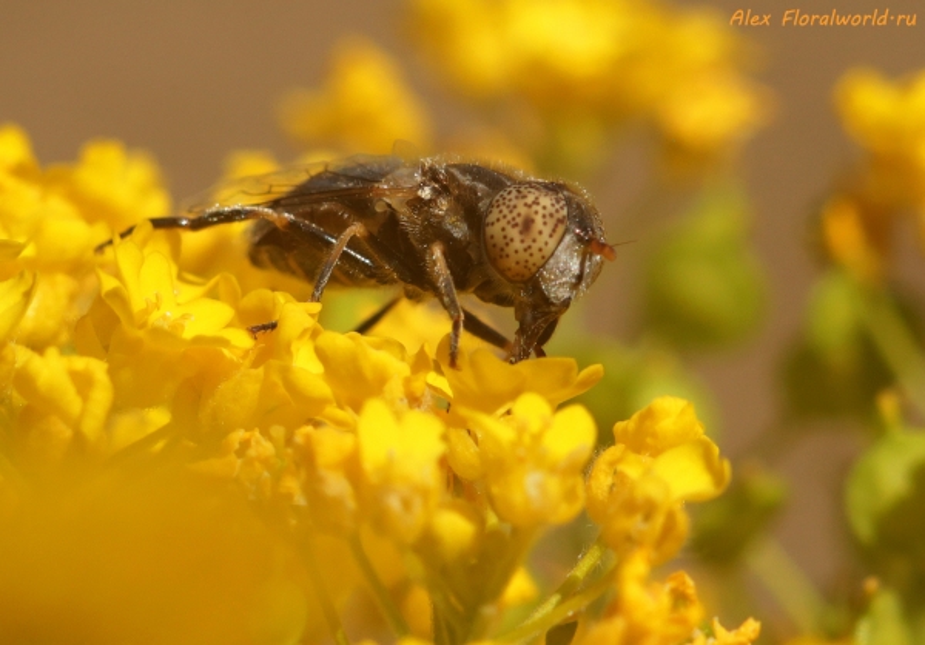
In the real scene, the fly seen at (421, 235) and pixel (232, 383) are separated by 0.5 inches, point to point.
Along the camera's viewing axis, the fly is 2.0 inches out.
The real-world distance between the yellow flower seen at (654, 479) and pixel (677, 144) is approximately 1.2 inches.
A string stretched from pixel (373, 226) to pixel (421, 526) would measure 0.6 inches.
The depth of the yellow flower seen at (654, 479) is 1.5 inches.
Seen from the camera, pixel (232, 383) lies at a depth of 1.6 inches.
Seen from the camera, of pixel (677, 144) and pixel (421, 526) the further one is pixel (677, 144).
